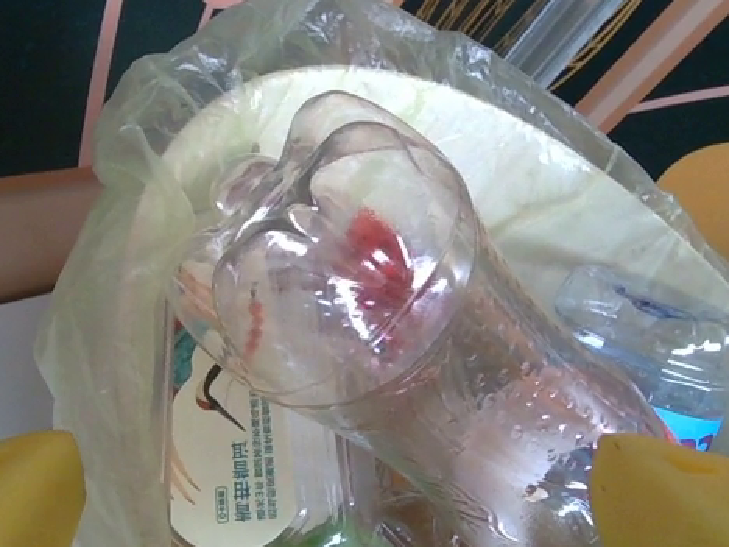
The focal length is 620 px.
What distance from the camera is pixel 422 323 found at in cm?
15.6

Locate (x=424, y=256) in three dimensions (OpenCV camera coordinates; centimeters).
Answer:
(1.5, -0.5, 16.1)

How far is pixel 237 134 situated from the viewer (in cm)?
17.4

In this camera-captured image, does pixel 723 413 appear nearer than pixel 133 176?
No

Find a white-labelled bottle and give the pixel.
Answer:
(221, 460)

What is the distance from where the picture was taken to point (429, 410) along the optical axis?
157 millimetres

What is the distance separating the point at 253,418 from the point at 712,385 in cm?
18.3

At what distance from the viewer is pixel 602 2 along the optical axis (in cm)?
56.7

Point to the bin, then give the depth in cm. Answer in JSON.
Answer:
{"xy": [525, 195], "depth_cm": 27.7}

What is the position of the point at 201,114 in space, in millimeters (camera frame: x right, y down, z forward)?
(-44, -43, 163)

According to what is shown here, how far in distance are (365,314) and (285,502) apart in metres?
0.07

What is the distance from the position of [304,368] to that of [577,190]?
0.17 meters

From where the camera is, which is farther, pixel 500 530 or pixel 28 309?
pixel 28 309

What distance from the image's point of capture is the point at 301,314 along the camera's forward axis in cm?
15.2

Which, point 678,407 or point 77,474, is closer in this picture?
point 77,474

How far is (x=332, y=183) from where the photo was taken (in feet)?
0.53

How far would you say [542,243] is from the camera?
28.4 centimetres

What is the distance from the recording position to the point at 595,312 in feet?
0.90

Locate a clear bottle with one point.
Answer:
(455, 374)

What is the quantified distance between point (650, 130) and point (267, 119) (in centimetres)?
50.8
